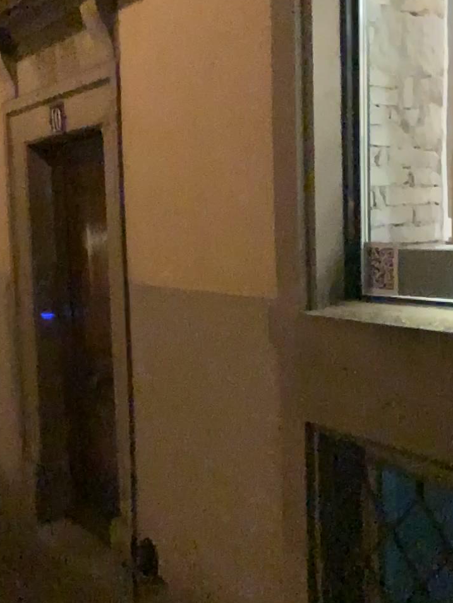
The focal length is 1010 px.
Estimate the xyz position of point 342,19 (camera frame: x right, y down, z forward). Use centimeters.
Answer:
(38, -93, 336)

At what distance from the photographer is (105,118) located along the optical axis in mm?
4707

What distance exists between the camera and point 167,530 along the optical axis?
453 cm

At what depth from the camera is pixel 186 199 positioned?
4.08 meters

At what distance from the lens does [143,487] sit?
15.5ft

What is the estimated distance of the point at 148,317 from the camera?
4.51 m

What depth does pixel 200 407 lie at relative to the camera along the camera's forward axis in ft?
13.5

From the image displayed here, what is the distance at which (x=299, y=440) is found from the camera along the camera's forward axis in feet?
11.4

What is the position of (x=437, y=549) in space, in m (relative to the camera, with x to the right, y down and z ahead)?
(0.65, 0.76, 3.16)

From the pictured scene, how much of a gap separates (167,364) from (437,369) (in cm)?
173

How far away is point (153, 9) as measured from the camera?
13.8 feet

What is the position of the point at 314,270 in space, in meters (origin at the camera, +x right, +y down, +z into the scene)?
(0.29, -0.10, 3.39)

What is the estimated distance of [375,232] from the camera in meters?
3.77
